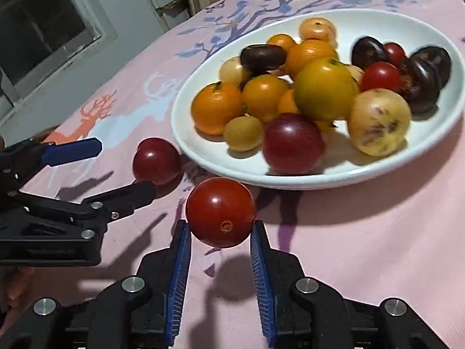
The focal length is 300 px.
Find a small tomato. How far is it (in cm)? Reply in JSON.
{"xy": [220, 211], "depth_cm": 11.2}
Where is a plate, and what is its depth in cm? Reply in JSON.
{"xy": [455, 96], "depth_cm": 14.7}
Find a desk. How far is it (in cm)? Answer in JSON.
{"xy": [459, 236], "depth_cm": 11.4}
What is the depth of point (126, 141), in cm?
32.3
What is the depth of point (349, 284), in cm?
12.9
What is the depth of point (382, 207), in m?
0.153
